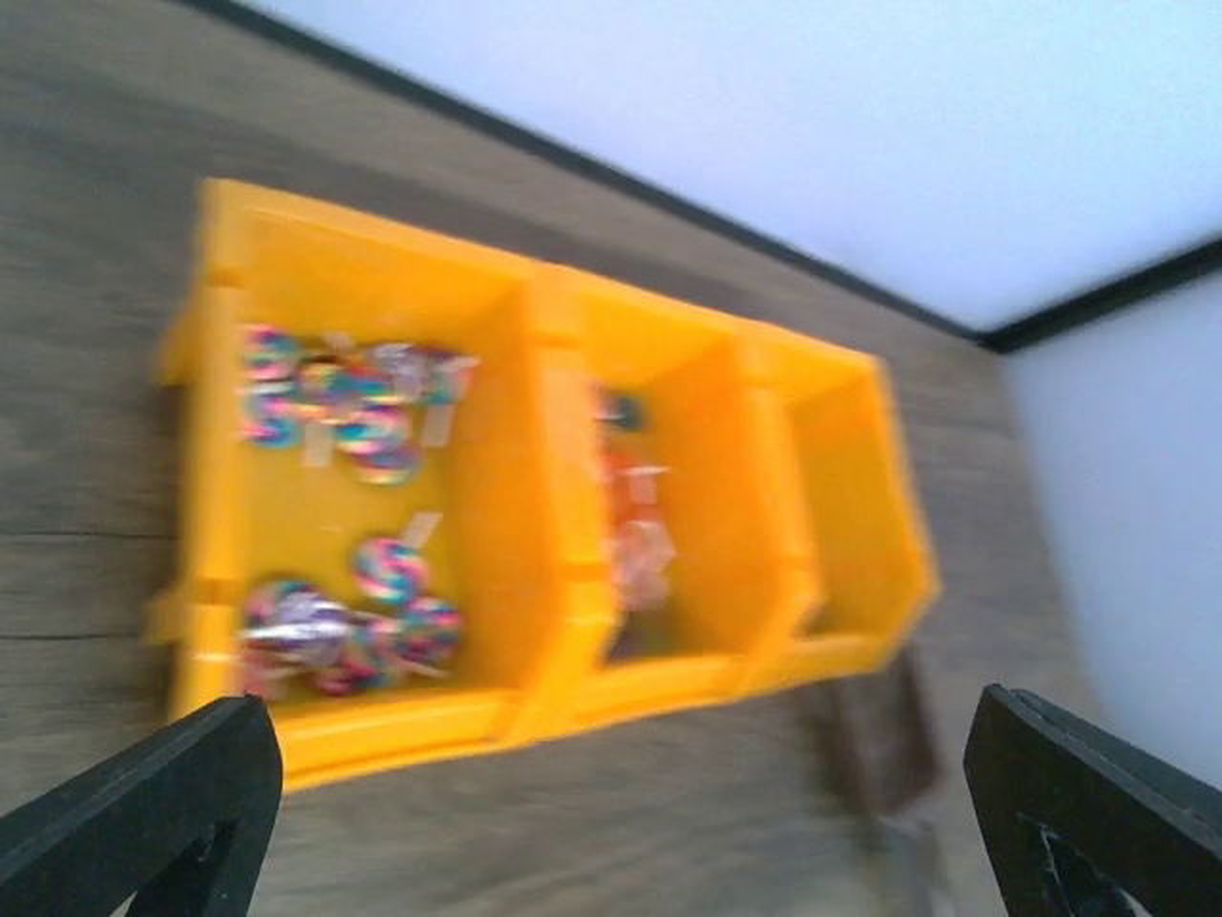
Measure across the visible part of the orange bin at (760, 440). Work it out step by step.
Physical span ≈ 18.9 cm
Opposite edges: (468, 753), (596, 277)
Apparent span = √((596 − 468)² + (753 − 277)²) = 493 px
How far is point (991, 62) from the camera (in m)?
0.441
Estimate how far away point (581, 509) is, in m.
0.265
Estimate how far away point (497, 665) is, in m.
0.280
